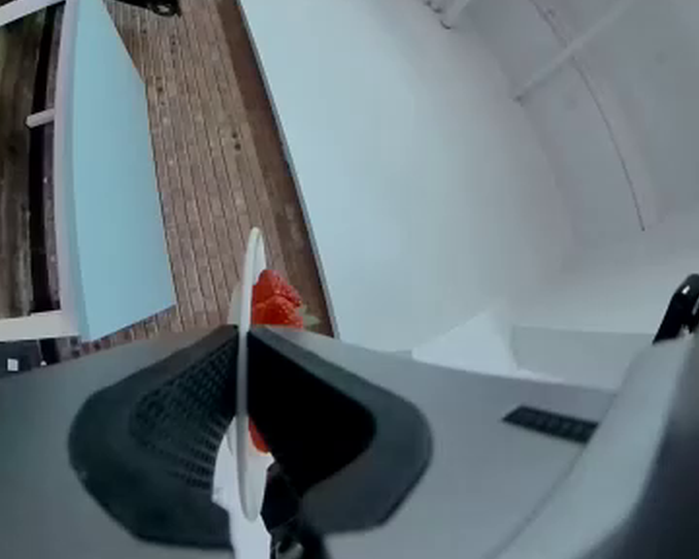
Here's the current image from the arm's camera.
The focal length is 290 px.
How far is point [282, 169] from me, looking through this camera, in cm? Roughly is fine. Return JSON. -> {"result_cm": 135}
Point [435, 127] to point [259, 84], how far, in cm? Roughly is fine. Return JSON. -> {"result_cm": 100}
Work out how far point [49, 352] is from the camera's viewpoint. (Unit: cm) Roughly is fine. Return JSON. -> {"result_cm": 99}
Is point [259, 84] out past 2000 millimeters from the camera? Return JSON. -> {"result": false}
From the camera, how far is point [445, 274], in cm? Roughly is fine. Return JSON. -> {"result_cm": 148}
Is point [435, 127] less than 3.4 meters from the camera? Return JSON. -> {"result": true}
